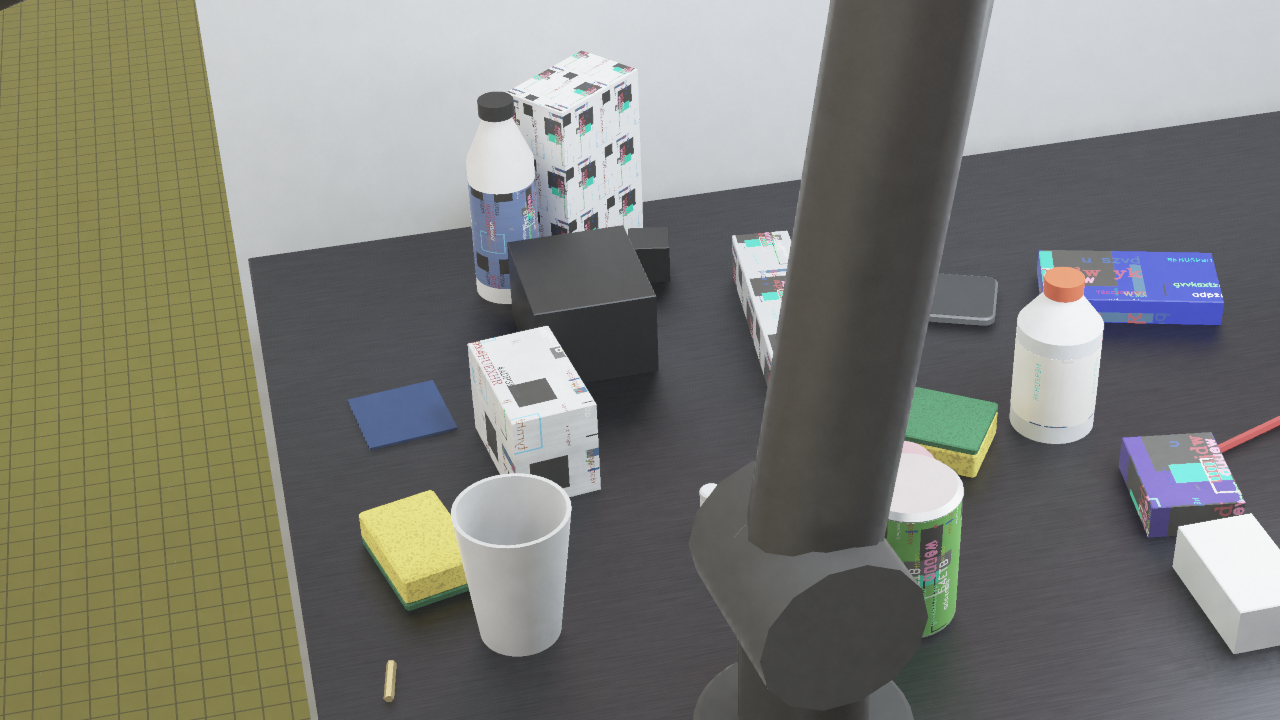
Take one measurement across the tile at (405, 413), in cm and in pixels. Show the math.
Real span ≈ 7.1 cm
Edge pixels: (359, 425), (445, 404)
Span in the image = √((445 - 359)² + (425 - 404)²) = 89 px
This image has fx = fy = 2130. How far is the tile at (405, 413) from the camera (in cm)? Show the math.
Depth = focal length × real span / span in the image = 2130 × 7.1 / 89 = 169.9 cm
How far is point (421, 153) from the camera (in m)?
1.96
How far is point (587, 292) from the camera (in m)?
1.70
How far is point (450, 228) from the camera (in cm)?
200.7
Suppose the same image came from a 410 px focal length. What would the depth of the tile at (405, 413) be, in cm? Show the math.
Depth = focal length × real span / span in the image = 410 × 7.1 / 89 = 32.7 cm
